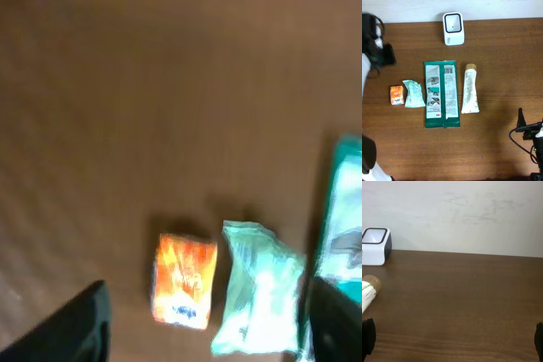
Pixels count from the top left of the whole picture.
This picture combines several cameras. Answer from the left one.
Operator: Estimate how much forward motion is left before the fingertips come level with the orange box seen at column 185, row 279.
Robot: ~14.8 cm
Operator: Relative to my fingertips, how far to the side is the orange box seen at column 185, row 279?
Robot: Left 2.2 cm
